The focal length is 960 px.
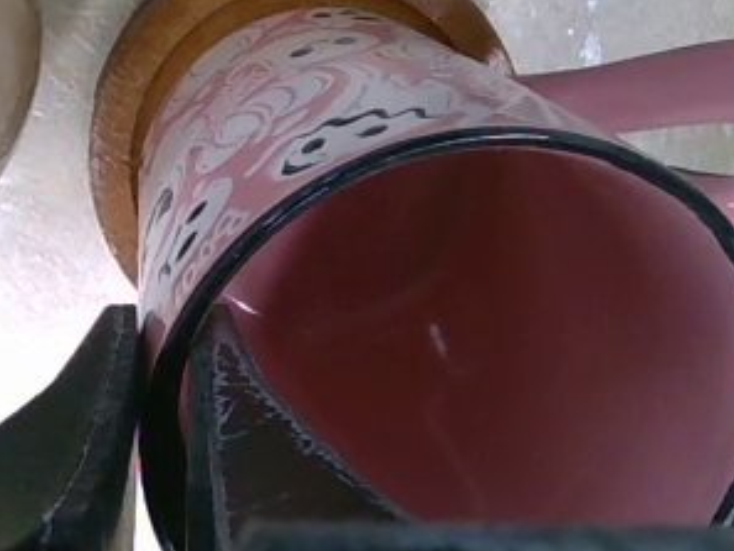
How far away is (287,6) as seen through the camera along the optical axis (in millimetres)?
215

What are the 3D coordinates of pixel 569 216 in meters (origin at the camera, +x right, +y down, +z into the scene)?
(0.034, -0.010, 0.170)

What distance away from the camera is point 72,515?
0.071 metres

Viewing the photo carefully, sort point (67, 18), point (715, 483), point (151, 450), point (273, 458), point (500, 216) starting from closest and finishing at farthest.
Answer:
point (273, 458) → point (151, 450) → point (715, 483) → point (500, 216) → point (67, 18)

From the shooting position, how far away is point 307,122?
13.0cm

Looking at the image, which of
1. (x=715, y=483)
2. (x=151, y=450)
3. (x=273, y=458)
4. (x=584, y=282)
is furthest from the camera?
(x=584, y=282)

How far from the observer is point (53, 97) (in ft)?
0.742

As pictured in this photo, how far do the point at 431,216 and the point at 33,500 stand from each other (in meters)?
0.156

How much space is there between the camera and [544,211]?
180 millimetres

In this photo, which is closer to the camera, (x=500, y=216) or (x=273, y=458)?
(x=273, y=458)

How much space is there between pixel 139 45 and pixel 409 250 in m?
0.079

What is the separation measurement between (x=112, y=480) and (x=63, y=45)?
6.41 inches

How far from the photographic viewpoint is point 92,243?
0.794 ft

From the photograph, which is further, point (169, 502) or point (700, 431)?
point (700, 431)

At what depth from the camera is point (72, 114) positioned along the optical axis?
22.9 cm

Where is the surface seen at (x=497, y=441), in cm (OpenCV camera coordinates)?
(2.3, 2.9, 18.1)

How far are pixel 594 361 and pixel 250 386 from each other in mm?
82

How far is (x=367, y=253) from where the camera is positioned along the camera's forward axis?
22.6cm

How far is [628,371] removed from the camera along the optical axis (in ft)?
0.544

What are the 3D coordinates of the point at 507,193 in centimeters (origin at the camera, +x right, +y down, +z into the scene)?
(2.7, -1.6, 19.2)

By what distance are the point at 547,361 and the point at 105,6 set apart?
0.426 ft

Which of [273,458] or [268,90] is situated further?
[268,90]

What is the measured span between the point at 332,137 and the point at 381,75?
0.024 metres
